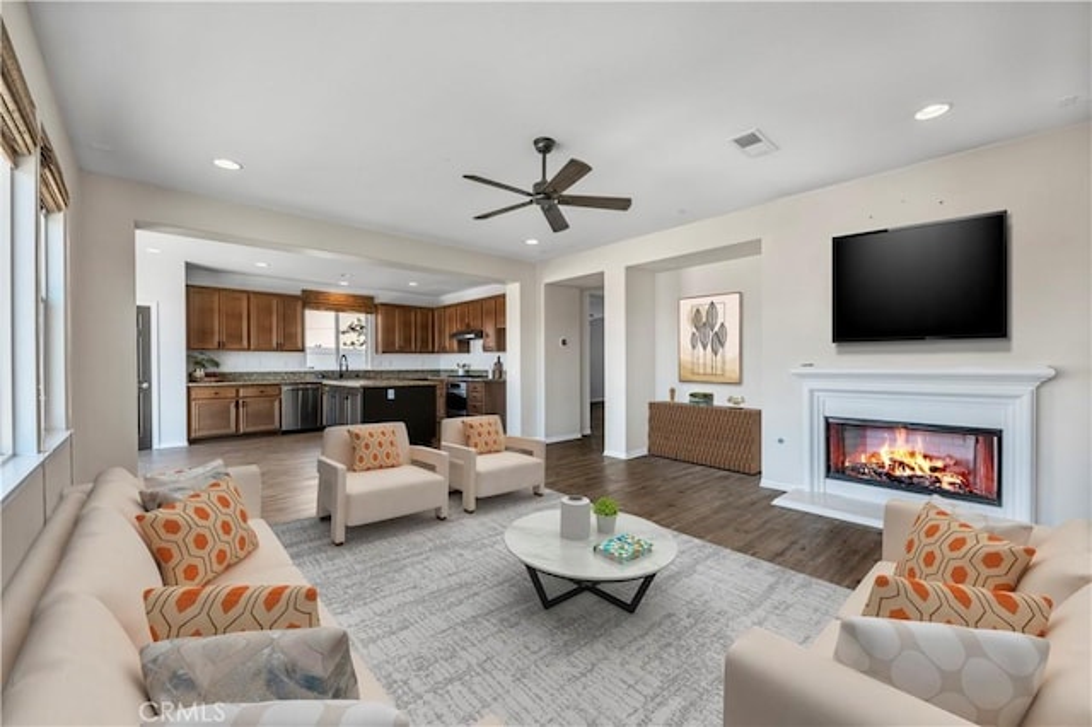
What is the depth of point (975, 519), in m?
1.688
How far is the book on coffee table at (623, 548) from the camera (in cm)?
231.1
